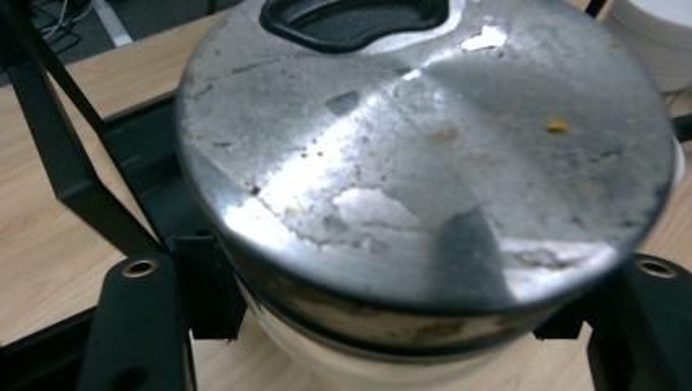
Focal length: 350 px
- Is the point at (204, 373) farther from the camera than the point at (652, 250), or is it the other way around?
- The point at (652, 250) is further away.
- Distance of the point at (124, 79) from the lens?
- Close to 0.362 m.
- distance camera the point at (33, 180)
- Depth: 0.276 m.
